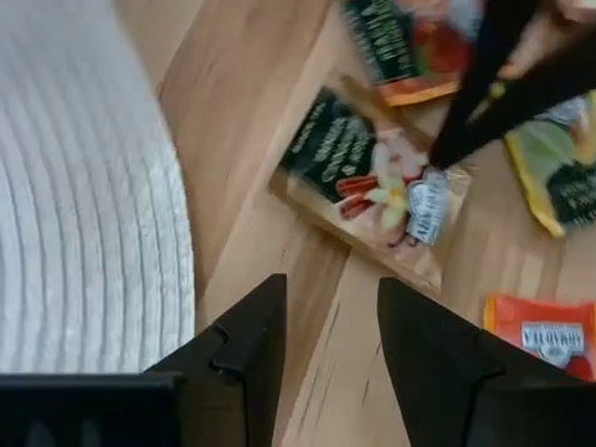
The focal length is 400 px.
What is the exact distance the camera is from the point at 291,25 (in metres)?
0.16

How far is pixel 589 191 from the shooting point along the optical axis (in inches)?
7.31

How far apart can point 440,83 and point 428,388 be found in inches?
5.34

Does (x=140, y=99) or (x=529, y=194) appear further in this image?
(x=529, y=194)

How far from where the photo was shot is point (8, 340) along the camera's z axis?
0.12 meters

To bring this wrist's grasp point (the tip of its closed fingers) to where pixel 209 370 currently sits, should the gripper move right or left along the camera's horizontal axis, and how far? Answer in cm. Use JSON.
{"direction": "left", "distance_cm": 2.5}

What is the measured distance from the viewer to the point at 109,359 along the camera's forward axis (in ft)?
0.41

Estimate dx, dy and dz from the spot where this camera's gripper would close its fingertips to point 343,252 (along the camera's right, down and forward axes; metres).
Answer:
(0.005, -0.009, 0.042)

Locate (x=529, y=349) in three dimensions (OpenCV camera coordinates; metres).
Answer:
(0.097, 0.053, 0.165)

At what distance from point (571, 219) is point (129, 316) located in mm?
189

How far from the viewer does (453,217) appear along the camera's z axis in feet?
0.55

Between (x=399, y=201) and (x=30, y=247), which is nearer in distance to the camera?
(x=30, y=247)

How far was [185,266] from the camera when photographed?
0.441ft

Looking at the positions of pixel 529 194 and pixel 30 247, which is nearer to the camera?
pixel 30 247

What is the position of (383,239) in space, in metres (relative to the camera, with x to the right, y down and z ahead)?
(0.033, 0.006, 0.155)

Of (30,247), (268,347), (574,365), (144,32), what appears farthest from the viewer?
(574,365)

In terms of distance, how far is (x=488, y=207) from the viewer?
172mm

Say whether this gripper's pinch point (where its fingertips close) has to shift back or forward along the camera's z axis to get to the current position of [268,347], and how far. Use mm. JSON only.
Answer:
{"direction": "back", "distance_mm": 36}

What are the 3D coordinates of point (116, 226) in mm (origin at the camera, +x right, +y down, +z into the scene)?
(-59, 1, 130)

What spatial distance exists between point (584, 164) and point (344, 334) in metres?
0.14

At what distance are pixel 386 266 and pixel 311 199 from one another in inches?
1.54

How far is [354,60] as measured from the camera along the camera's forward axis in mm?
164

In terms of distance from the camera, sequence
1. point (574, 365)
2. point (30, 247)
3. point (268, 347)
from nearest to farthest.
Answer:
point (268, 347) < point (30, 247) < point (574, 365)

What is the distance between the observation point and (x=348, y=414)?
0.14 m

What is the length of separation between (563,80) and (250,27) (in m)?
0.11

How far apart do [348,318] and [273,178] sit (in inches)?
2.31

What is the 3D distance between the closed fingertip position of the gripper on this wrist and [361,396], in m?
0.06
